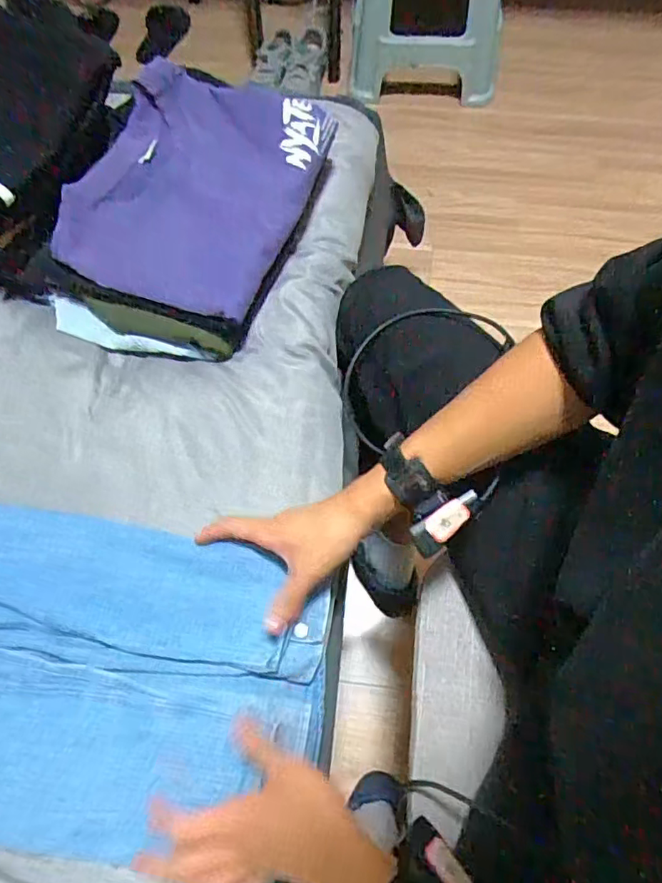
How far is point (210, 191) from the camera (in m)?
0.63
